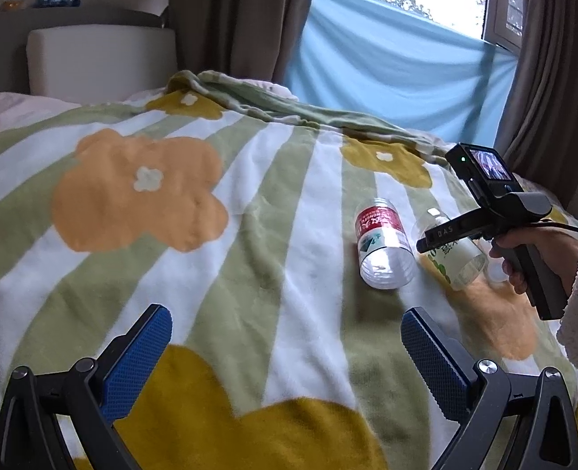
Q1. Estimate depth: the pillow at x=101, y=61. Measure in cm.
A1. 53.9 cm.

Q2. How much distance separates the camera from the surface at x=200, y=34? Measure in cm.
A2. I'd estimate 81.2 cm.

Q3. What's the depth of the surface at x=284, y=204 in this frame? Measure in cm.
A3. Roughly 41.7 cm.

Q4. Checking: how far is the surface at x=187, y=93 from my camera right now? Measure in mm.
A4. The surface at x=187, y=93 sits about 664 mm away.

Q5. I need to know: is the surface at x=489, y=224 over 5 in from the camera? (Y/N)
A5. Y

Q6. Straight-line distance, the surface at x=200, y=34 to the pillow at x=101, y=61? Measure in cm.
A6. Just about 43.3 cm.

